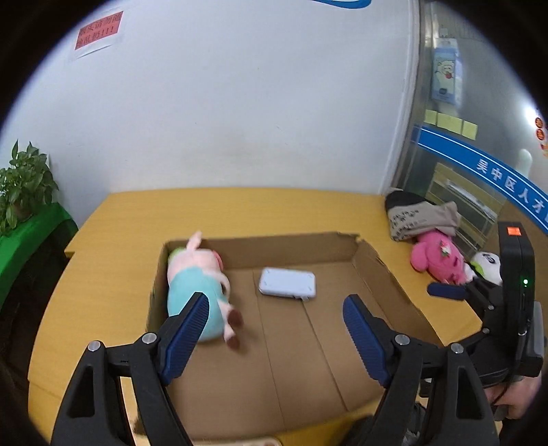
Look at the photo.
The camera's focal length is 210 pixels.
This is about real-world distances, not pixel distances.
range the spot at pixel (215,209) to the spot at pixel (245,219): 0.112 metres
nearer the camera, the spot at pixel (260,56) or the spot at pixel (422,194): the spot at pixel (260,56)
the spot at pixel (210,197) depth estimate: 0.731 metres
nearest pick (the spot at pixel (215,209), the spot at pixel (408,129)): the spot at pixel (215,209)
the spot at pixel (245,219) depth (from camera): 0.629 metres
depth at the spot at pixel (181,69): 0.505 metres
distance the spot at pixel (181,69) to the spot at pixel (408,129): 1.055 metres
